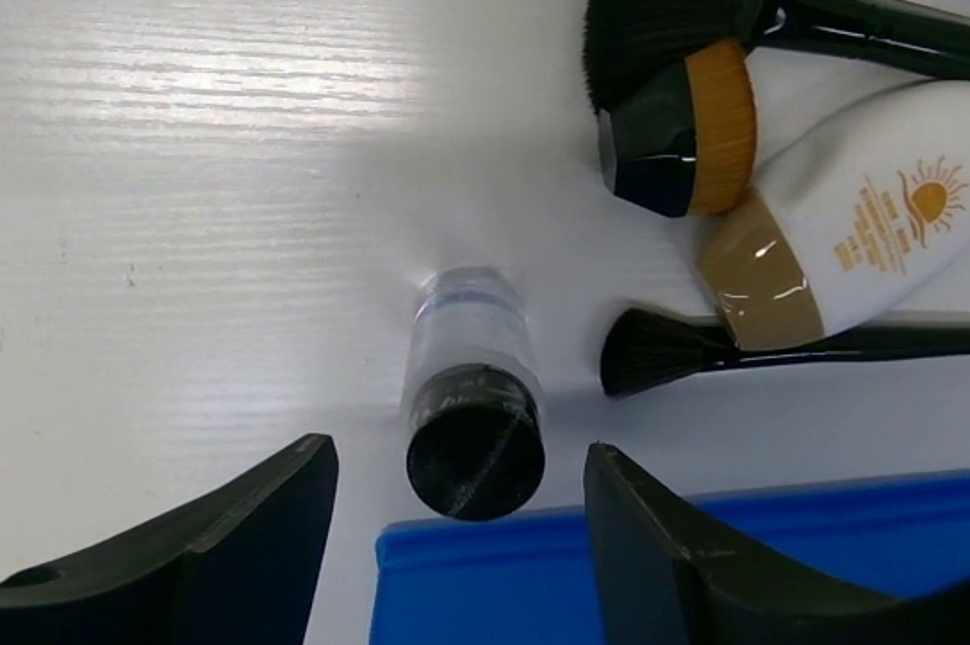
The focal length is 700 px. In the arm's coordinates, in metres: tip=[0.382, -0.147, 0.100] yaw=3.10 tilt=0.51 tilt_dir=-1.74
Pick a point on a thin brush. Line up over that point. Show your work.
Thin brush: pixel (651, 350)
Going straight down, the gripper lands at: (454, 453)
Gap right in the image ≈ 0.065 m
Gap up in the image ≈ -0.005 m, after correcting for the viewing angle (in raw pixels, the point is above the landing spot)
Image right, in the arm's axes = (cos(yaw), sin(yaw)) = (cos(3.10), sin(3.10)) = (-0.999, 0.042)
Image up, in the arm's axes = (-sin(yaw), cos(yaw)) = (-0.042, -0.999)
Move = gap right * image right + gap up * image up = 0.065 * (-0.999, 0.042) + (-0.005) * (-0.042, -0.999) = (-0.065, 0.008) m
Goal = tip + move = (0.382, -0.147) + (-0.065, 0.008) = (0.317, -0.139) m
Distance to move = sqrt((-0.065)^2 + 0.008^2) = 0.065 m
Lined up to begin with (within 0.02 m)? 0.065 >= 0.02, so no
